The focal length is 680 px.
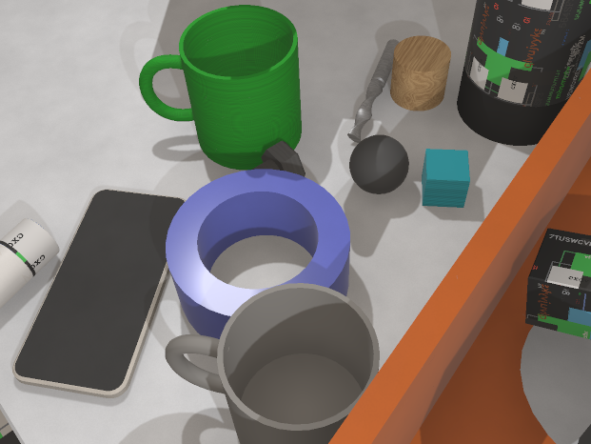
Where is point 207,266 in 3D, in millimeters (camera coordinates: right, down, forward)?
(-60, 30, 458)

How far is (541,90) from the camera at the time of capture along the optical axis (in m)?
0.482

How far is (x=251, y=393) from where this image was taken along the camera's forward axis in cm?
40.5

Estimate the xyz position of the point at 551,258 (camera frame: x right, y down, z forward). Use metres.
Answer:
(0.144, 0.021, 0.382)

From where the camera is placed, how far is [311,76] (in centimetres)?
58.7

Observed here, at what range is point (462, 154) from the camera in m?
0.483

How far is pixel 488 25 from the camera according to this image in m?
0.469

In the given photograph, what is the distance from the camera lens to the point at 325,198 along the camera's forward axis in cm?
43.9

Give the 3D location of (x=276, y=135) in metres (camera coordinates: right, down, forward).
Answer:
(-0.014, -0.064, 0.504)

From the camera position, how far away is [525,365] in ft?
1.294

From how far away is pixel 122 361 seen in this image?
41.7 cm

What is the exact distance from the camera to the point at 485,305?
0.383 metres
